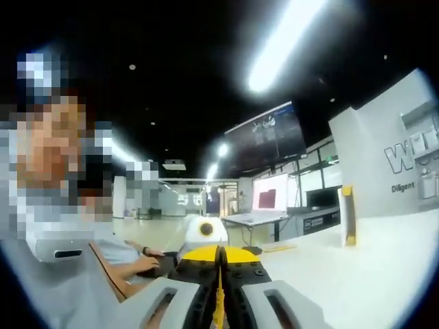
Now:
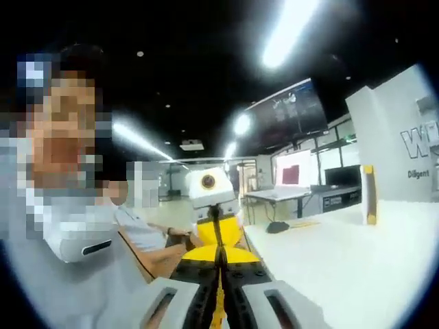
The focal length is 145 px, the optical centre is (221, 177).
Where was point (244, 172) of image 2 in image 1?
[225, 194]
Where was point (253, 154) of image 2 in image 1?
[234, 177]
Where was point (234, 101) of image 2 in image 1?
[218, 123]
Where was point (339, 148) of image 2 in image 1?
[320, 170]
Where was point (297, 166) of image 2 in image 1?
[274, 191]
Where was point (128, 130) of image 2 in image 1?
[114, 144]
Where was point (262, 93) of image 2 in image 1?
[245, 115]
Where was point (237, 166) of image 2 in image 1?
[218, 188]
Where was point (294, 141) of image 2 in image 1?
[272, 165]
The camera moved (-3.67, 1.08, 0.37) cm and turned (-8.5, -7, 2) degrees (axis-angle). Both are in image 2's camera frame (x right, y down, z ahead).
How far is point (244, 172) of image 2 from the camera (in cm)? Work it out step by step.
Match in image 1: (225, 194)
Lens distortion: small
Corrected for the turn = (225, 194) rotated by (8.5, 7, -2) degrees = (243, 172)
Shift in x = 243 − 244 = -1 px, too small to triangulate
Estimated depth ≈ 501.9 cm
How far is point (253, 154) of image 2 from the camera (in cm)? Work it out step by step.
Match in image 1: (234, 177)
Lens distortion: small
Corrected for the turn = (234, 177) rotated by (8.5, 7, -2) degrees = (252, 154)
Shift in x = 252 − 253 = -1 px, too small to triangulate
Estimated depth ≈ 498.3 cm
